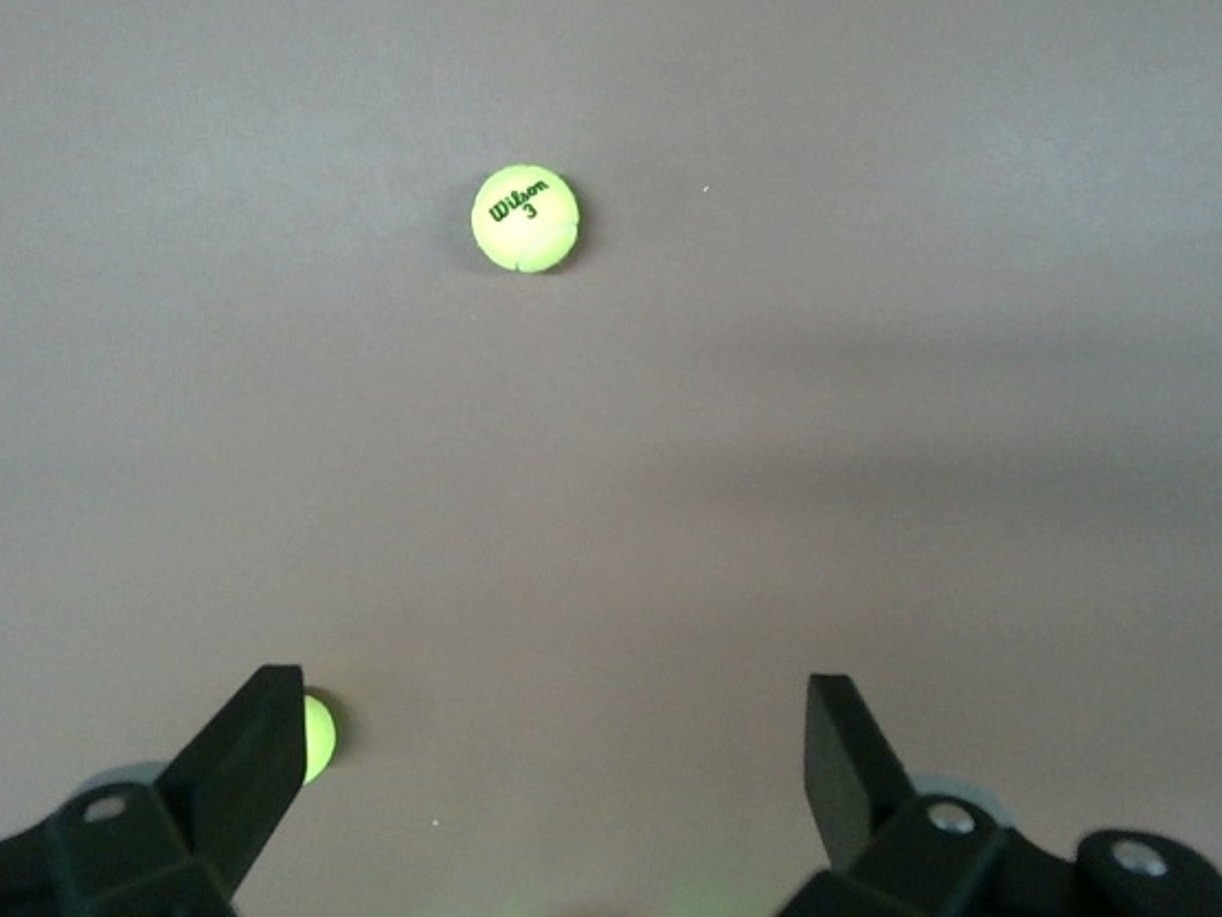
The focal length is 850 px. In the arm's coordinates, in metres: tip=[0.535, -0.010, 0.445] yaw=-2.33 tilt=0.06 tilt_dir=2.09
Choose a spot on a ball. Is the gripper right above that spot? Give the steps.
Ball: at (527, 209)
Spot straight below the gripper: (606, 397)
Gap right in the image ≈ -0.045 m
Gap up in the image ≈ 0.128 m
Image right, in the arm's axes = (cos(yaw), sin(yaw)) = (cos(-2.33), sin(-2.33)) = (-0.688, -0.725)
Image up, in the arm's axes = (-sin(yaw), cos(yaw)) = (0.725, -0.688)
Move = gap right × image right + gap up × image up = -0.045 × (-0.688, -0.725) + 0.128 × (0.725, -0.688) = (0.124, -0.055) m
Goal = tip + move = (0.535, -0.010) + (0.124, -0.055) = (0.659, -0.065) m
Length of the move = √(0.124² + (-0.055)²) = 0.136 m
Lined up (within 0.02 m)? 0.136 ≥ 0.02, so no
